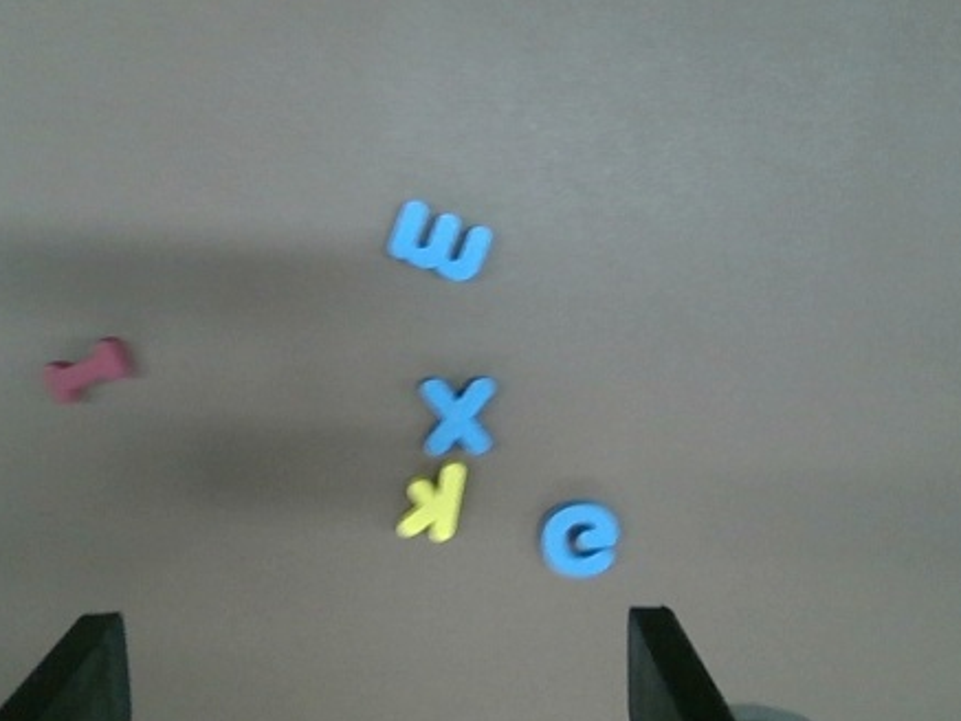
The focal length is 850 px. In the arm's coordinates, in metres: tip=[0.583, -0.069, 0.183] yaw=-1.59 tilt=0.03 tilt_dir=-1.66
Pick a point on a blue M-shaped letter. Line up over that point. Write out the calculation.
Blue M-shaped letter: at (427, 253)
Spot straight below the gripper: (393, 404)
Gap right in the image ≈ 0.015 m
Gap up in the image ≈ 0.062 m
Image right, in the arm's axes = (cos(yaw), sin(yaw)) = (cos(-1.59), sin(-1.59)) = (-0.019, -1.000)
Image up, in the arm's axes = (-sin(yaw), cos(yaw)) = (1.000, -0.019)
Move = gap right × image right + gap up × image up = 0.015 × (-0.019, -1.000) + 0.062 × (1.000, -0.019) = (0.062, -0.016) m
Target = tip + move = (0.583, -0.069) + (0.062, -0.016) = (0.645, -0.085) m
Distance to move = √(0.062² + (-0.016)²) = 0.064 m
Lined up before the move (within 0.02 m)? 0.064 ≥ 0.02, so no
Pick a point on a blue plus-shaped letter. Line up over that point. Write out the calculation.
Blue plus-shaped letter: at (458, 409)
Spot straight below the gripper: (393, 404)
Gap right in the image ≈ 0.026 m
Gap up in the image ≈ -0.002 m
Image right, in the arm's axes = (cos(yaw), sin(yaw)) = (cos(-1.59), sin(-1.59)) = (-0.019, -1.000)
Image up, in the arm's axes = (-sin(yaw), cos(yaw)) = (1.000, -0.019)
Move = gap right × image right + gap up × image up = 0.026 × (-0.019, -1.000) + (-0.002) × (1.000, -0.019) = (-0.002, -0.026) m
Target = tip + move = (0.583, -0.069) + (-0.002, -0.026) = (0.581, -0.095) m
Distance to move = √((-0.002)² + (-0.026)²) = 0.026 m
Lined up before the move (within 0.02 m)? 0.026 ≥ 0.02, so no
